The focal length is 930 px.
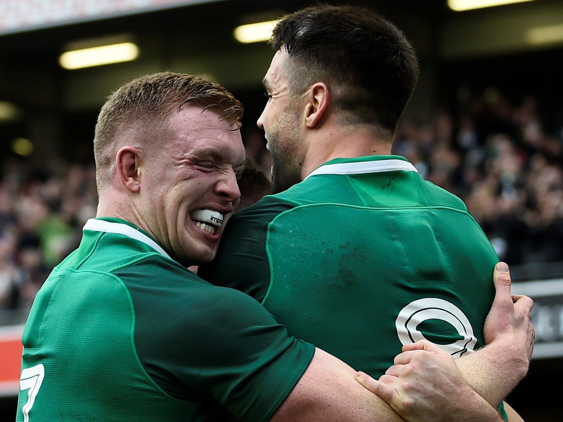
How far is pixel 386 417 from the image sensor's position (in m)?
2.29

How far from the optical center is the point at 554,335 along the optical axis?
405 inches

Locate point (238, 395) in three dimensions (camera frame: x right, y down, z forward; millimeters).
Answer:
(-103, 442, 2218)

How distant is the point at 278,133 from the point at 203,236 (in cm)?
47

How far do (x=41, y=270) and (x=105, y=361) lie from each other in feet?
39.1

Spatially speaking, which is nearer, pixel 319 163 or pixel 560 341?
pixel 319 163

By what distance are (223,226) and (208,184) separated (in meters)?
0.13

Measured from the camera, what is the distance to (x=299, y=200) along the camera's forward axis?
2.53 m

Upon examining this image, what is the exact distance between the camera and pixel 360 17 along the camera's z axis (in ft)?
9.11

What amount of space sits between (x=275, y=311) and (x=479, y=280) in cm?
65

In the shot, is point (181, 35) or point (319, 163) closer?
point (319, 163)

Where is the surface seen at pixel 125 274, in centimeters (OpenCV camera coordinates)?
(-40, 16, 235)

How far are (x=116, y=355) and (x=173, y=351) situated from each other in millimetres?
150

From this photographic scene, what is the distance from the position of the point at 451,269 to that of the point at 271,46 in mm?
961

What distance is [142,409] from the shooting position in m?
2.26

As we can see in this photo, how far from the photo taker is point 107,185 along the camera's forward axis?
8.81ft

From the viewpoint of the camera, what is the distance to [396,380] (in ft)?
7.65

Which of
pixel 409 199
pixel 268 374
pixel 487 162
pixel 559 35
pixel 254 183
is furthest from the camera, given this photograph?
pixel 559 35

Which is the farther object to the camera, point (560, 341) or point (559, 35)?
point (559, 35)

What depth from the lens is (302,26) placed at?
9.26ft

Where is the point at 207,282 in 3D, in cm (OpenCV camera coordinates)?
(-20, 19, 244)

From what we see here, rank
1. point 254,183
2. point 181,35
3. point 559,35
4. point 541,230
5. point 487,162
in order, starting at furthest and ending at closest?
point 181,35, point 559,35, point 487,162, point 541,230, point 254,183

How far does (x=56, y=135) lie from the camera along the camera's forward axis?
2048cm
